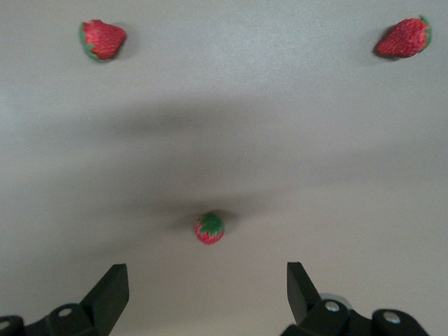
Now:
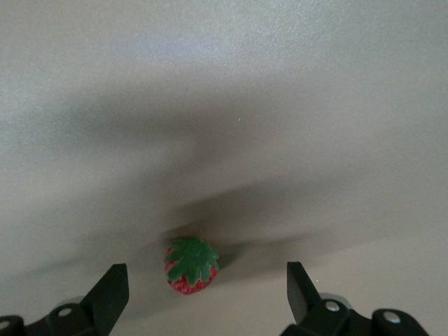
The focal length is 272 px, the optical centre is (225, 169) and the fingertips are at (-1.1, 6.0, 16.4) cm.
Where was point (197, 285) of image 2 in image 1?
[214, 239]
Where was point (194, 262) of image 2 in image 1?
[213, 226]
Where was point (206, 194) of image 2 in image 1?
[223, 190]
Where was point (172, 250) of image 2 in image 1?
[201, 219]
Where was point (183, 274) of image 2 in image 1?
[207, 231]
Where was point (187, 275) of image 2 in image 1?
[209, 232]
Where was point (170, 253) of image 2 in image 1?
[199, 220]
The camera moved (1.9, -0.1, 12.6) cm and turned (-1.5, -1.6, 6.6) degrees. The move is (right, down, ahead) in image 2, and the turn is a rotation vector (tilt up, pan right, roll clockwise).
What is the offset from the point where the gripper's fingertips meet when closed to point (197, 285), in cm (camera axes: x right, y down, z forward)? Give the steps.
In image 1: (214, 239)
Lens distortion: small
Without the rotation = (214, 239) rotated by (1.5, 1.6, -6.6) degrees = (229, 232)
Disparity in y = 232 − 285 = -53 px
Pixels from centre = 232 − 169 = 63 px
Depth = (focal length × move down − pixels from centre × move ahead) / disparity = (272 × (-0.1) − 63 × 12.6) / (-53) = (-27.2 − 793.8) / (-53) = -821 / (-53) = 15.5 cm
Right of the camera = (x − centre x) × depth / focal length = (197 − 225) × 15.5 / 272 = -1.6 cm
Down from the camera = (y − centre y) × depth / focal length = (285 − 169) × 15.5 / 272 = 6.6 cm
From the fingertips = (right, down, depth) − fingertips = (-1.6, 6.6, 15.5) − (-1.1, 6.0, 16.4) = (-0.5, 0.6, -0.9) cm
Between the fingers? yes
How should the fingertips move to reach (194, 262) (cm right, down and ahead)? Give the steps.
In image 1: (213, 226)
Lens distortion: small
Without the rotation = (213, 226) rotated by (1.5, 1.6, -6.6) degrees = (227, 219)
Disparity in y = 219 − 262 = -43 px
Pixels from centre = 219 − 169 = 50 px
Depth = (focal length × move down − pixels from centre × move ahead) / disparity = (272 × (-0.1) − 50 × 12.6) / (-43) = (-27.2 − 630) / (-43) = -657.2 / (-43) = 15.3 cm
Right of the camera = (x − centre x) × depth / focal length = (194 − 225) × 15.3 / 272 = -1.7 cm
Down from the camera = (y − centre y) × depth / focal length = (262 − 169) × 15.3 / 272 = 5.2 cm
From the fingertips = (right, down, depth) − fingertips = (-1.7, 5.2, 15.3) − (-1.1, 6.0, 16.4) = (-0.6, -0.8, -1.1) cm
Between the fingers? yes
